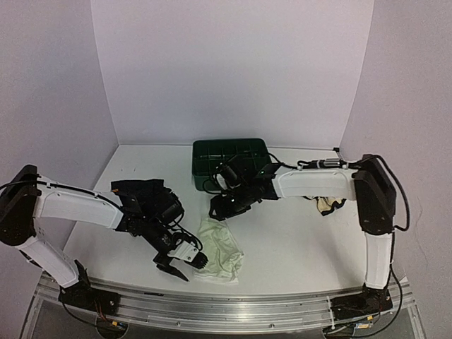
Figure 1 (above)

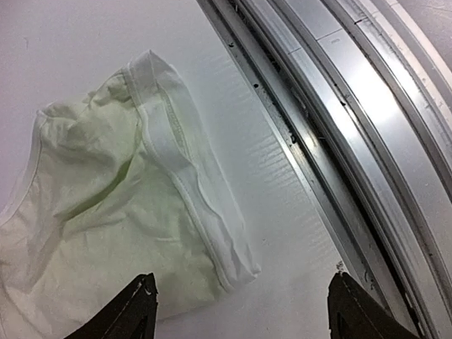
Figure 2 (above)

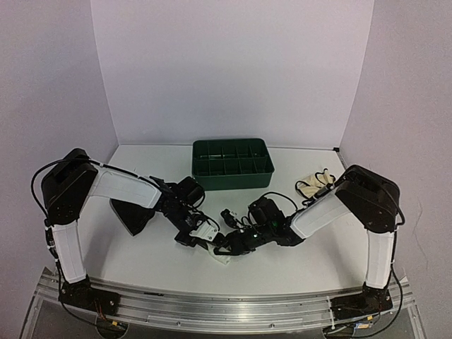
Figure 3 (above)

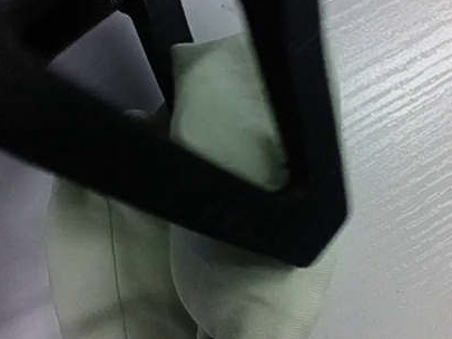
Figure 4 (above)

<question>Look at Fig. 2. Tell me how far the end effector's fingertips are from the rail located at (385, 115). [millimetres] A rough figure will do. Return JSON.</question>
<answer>{"result_mm": 116}</answer>
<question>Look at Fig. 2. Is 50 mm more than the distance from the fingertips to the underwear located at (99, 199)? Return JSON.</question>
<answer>{"result": false}</answer>
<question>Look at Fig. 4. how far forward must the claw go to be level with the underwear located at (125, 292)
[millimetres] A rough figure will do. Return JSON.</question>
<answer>{"result_mm": 14}</answer>
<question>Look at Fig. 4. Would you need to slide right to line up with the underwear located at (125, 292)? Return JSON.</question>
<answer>{"result": false}</answer>
